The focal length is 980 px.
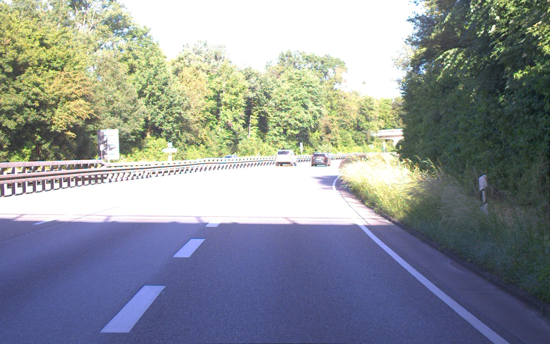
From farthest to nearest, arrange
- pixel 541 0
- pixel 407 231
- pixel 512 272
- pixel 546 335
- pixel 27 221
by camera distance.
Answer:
pixel 541 0, pixel 27 221, pixel 407 231, pixel 512 272, pixel 546 335

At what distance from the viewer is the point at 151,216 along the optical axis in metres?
23.0

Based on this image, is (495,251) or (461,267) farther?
(461,267)

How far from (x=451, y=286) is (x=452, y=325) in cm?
266

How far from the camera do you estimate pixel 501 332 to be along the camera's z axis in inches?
337

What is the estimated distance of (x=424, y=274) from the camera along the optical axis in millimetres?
12614

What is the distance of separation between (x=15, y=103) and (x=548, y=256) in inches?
2809

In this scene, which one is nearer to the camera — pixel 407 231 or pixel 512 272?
pixel 512 272

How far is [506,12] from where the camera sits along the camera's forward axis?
24540 mm

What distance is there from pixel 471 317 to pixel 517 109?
49.5ft

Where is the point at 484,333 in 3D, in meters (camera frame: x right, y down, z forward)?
(1.83, 1.42, 8.51)

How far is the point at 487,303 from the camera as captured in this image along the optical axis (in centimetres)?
1024

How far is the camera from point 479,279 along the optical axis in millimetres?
12177

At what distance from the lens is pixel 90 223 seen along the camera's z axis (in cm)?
2058

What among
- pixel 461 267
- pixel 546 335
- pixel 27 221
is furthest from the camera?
pixel 27 221

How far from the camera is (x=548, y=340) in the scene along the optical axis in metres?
8.31

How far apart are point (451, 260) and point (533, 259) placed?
3.41 m

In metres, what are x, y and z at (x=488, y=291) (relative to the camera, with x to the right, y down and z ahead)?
(2.45, 1.39, 11.18)

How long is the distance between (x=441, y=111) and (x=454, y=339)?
3591 centimetres

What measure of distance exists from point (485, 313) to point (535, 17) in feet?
51.4

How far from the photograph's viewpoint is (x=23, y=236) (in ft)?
57.4

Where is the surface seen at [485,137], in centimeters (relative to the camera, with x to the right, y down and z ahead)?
(622, -89, 2882)

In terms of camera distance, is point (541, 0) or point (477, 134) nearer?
point (541, 0)
